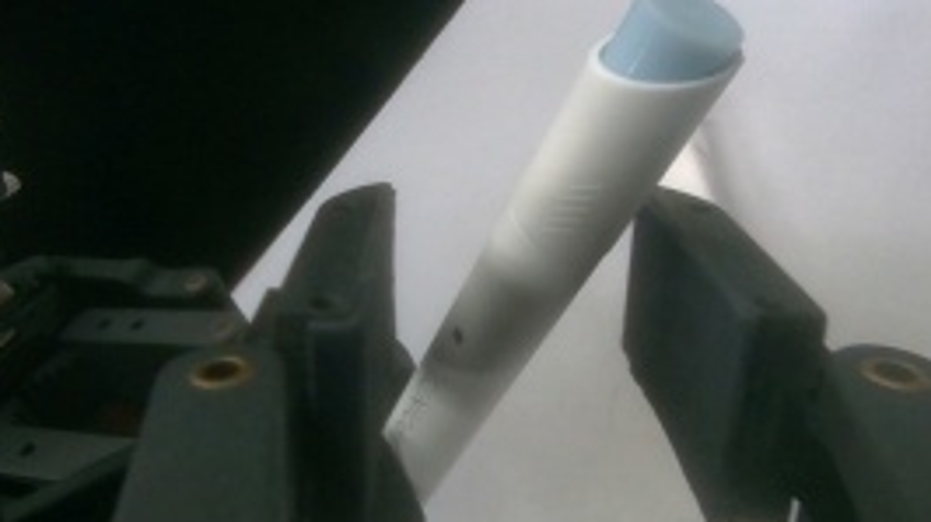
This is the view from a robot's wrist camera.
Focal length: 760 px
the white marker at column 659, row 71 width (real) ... 12 millimeters
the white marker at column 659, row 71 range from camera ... 72 millimeters
